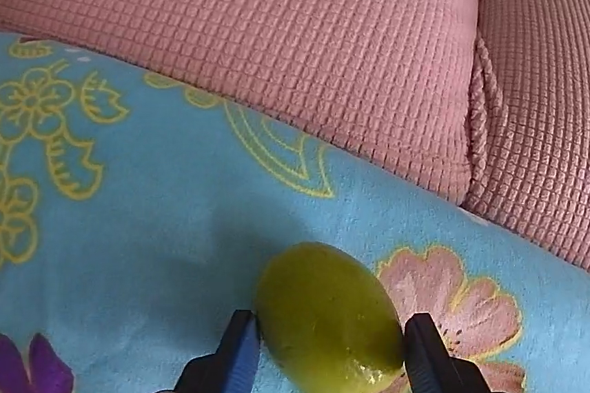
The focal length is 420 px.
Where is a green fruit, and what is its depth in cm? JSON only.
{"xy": [329, 323], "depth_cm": 10.7}
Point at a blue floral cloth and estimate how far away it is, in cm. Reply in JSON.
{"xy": [34, 227], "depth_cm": 11.6}
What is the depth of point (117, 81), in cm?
14.9
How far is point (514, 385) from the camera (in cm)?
14.5
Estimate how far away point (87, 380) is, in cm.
10.5
